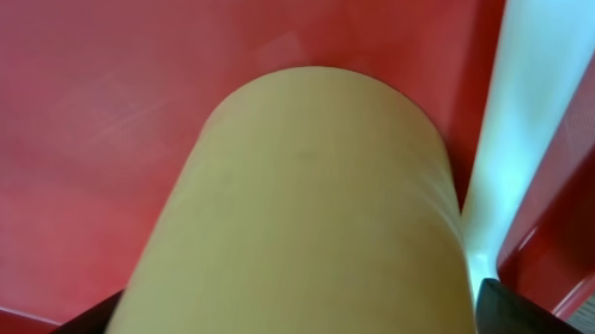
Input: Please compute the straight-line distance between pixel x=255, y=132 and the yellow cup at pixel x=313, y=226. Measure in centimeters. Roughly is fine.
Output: Best guess: 3 cm.
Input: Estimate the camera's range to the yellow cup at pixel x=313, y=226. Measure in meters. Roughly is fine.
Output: Approximately 0.07 m.
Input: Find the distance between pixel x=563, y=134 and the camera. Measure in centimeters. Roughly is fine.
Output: Around 10 cm.
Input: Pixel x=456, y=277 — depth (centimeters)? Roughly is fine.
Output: Depth: 8 cm.
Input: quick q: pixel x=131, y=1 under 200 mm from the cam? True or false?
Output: true
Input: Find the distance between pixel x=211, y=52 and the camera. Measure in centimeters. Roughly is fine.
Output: Depth: 10 cm.
